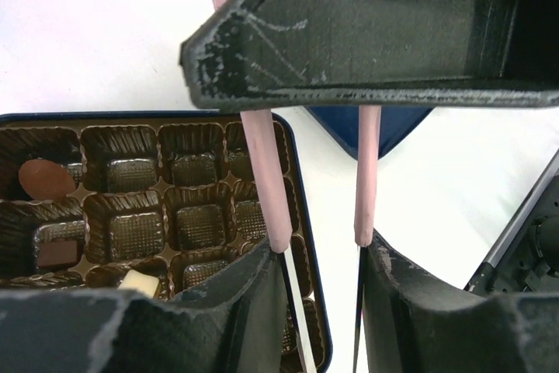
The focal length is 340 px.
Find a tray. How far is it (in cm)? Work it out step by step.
Pixel: (145, 201)
Edges: (129, 113), (129, 269)
Size in pixels = 269 − 113 = 156 px
True size ≈ 9.7 cm
Distance = focal length × true size / size in pixels = 340 × 9.7 / 156 = 21.1 cm
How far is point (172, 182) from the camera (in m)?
0.255
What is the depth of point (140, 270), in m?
0.207
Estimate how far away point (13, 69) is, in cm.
24.5
